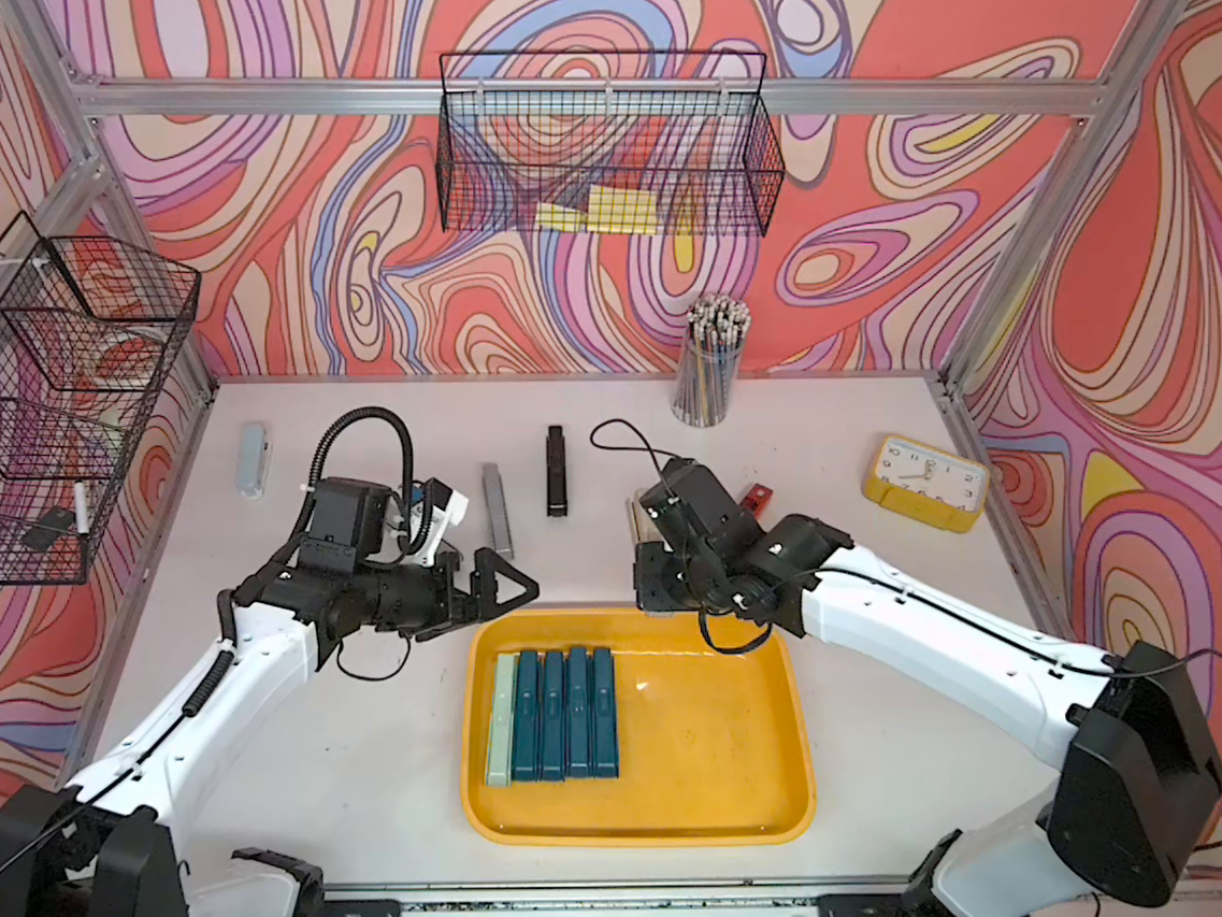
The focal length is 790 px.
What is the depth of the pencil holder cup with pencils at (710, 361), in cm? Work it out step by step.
Actual size ≈ 20.8 cm
Edge pixels: (696, 430), (725, 292)
Size in pixels = √((725 - 696)² + (430 - 292)²) = 141 px
Distance = focal length × actual size / size in pixels = 790 × 20.8 / 141 = 116.5 cm
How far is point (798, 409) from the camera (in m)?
1.204
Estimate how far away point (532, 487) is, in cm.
108.9
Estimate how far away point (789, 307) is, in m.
1.191
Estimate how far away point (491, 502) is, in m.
1.055
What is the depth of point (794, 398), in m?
1.215
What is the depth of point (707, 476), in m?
0.642
